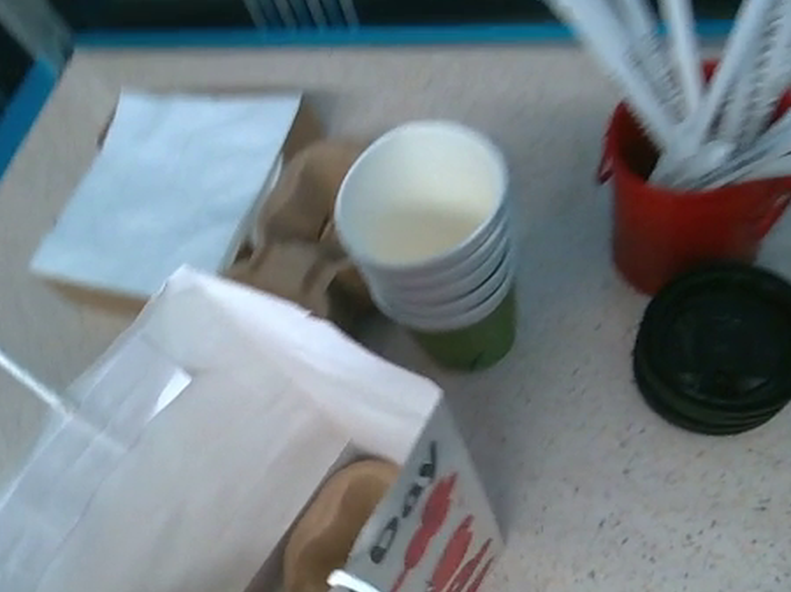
> How wide is the black lid @ (728, 339) where the fingers would close on it, in cm? Tell me briefly.
9.7 cm
